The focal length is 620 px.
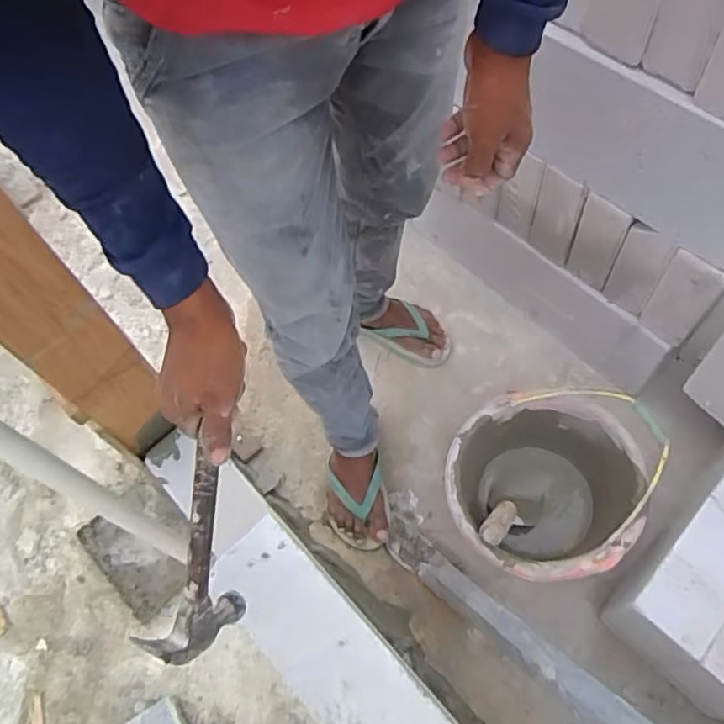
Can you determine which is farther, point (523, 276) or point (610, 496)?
point (523, 276)

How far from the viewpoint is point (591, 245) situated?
39.12 inches

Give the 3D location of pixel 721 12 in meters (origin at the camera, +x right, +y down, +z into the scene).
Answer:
(0.372, -0.363, 0.625)

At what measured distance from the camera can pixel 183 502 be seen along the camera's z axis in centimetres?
94.1

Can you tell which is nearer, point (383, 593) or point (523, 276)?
point (383, 593)

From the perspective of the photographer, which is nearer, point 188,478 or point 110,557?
point 188,478

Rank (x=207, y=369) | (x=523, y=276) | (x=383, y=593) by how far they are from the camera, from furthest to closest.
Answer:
1. (x=523, y=276)
2. (x=383, y=593)
3. (x=207, y=369)

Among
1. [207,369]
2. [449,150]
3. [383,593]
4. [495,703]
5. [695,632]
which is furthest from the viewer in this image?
[383,593]

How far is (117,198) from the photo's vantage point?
41.4 centimetres

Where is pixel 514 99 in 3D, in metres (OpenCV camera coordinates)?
(0.126, -0.217, 0.503)

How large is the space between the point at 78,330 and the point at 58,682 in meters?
0.634

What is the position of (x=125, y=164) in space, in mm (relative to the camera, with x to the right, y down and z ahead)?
(-159, -133, 413)

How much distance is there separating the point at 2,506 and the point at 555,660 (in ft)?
3.218

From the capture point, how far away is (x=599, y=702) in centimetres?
65.4

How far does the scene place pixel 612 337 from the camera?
1.101 m

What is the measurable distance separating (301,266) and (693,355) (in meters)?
0.868

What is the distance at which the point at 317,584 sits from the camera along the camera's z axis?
684mm

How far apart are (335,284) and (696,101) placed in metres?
0.471

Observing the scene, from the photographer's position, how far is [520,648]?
0.777 meters

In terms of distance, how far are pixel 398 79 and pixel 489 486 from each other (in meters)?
0.686

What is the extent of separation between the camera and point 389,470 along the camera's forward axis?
1124mm

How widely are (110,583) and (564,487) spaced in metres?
0.787

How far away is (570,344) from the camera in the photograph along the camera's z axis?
1.216 m
